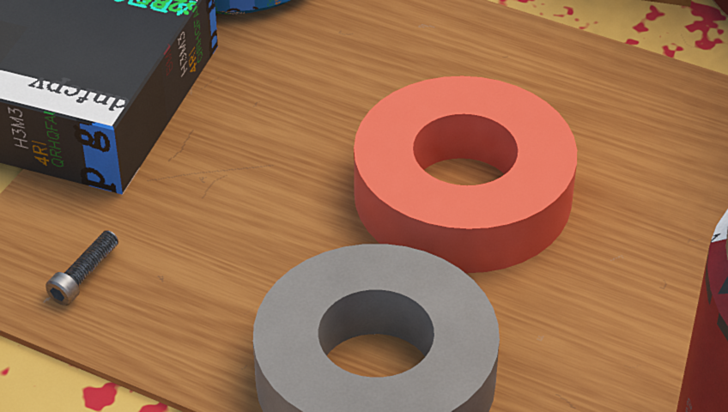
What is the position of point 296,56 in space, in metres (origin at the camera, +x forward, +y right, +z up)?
(0.603, -0.023, 0.051)

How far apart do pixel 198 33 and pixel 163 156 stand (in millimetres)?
45

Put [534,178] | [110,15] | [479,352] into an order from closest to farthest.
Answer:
[479,352]
[534,178]
[110,15]

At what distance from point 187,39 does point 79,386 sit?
0.129m

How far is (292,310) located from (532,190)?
8.5 centimetres

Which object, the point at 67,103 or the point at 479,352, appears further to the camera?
the point at 67,103

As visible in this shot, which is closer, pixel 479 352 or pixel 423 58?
pixel 479 352

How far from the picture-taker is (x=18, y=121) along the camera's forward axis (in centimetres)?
54.8

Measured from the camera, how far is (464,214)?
1.716ft

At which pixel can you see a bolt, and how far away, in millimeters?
(80,269), 524 millimeters

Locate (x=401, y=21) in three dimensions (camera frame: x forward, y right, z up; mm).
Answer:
(617, 13, 64)

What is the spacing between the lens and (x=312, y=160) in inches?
22.31

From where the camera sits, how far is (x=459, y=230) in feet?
1.705

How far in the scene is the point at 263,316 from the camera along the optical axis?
19.47 inches

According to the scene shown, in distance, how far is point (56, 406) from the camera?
0.500 meters

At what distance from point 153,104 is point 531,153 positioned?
12.0cm

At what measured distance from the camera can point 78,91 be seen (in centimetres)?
54.7

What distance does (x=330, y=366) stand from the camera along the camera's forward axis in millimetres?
482
